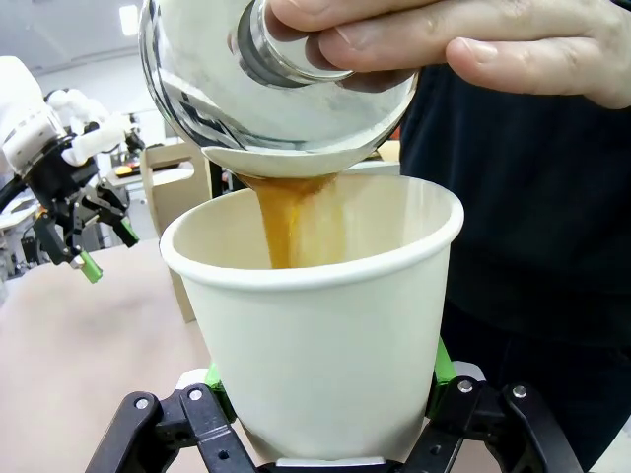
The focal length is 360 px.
<question>At what distance from the camera does pixel [167, 351] appear?</question>
<answer>roughly 38.9 cm</answer>
<question>Give the depth of the white paper cup seen at [325, 336] relative to the camera.</question>
<answer>roughly 7.3 cm</answer>
<question>Need depth of pixel [122, 172] from the camera.</question>
<answer>roughly 179.2 cm</answer>
<question>Between the white paper cup seen at [325, 336] and pixel [122, 172], what's the distance?</question>
<answer>roughly 207.7 cm</answer>
<question>From this vantage point, how far off is pixel [156, 435]?</question>
<answer>roughly 8.9 cm</answer>
<question>From this vantage point, how far off is pixel [298, 282]?</question>
<answer>roughly 6.6 cm</answer>
